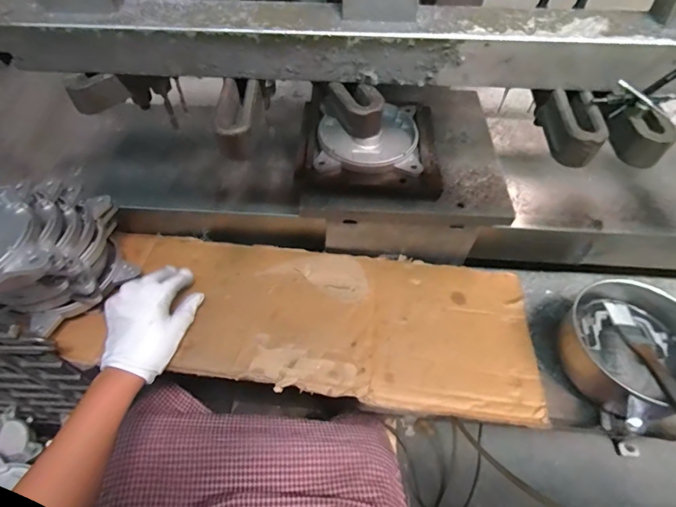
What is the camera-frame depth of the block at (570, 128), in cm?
31.3
